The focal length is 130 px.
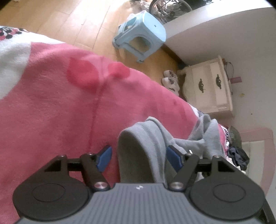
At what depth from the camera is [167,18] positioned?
3.794ft

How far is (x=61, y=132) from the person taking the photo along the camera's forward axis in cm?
11.7

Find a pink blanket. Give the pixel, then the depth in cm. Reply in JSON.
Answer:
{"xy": [69, 112], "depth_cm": 12.4}

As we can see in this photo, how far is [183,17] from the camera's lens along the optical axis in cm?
93.4

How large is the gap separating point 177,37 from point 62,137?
51.24 inches

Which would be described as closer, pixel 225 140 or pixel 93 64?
pixel 93 64

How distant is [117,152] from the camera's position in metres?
0.150

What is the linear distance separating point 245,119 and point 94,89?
1.473 meters

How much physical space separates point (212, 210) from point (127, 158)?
4.48 inches

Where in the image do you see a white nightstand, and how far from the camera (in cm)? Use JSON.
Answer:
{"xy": [207, 86], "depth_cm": 107.3}

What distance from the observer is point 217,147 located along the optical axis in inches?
11.52

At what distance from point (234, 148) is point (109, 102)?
101.6cm

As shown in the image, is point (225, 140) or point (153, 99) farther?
point (225, 140)

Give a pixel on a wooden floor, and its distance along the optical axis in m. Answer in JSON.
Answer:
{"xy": [69, 20], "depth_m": 0.559}

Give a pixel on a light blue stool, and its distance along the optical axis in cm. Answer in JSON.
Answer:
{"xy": [141, 33], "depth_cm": 70.4}

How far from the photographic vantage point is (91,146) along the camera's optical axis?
0.140 metres

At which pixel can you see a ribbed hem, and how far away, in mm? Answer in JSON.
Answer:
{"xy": [138, 148], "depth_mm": 139}

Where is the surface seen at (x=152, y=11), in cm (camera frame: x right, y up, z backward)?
(14.9, 122.8, -110.1)

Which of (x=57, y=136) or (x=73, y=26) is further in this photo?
(x=73, y=26)

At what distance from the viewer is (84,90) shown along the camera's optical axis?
0.139 metres

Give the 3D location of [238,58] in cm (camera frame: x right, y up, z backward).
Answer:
(108.9, 67.0, -99.9)

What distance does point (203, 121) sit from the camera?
0.304m
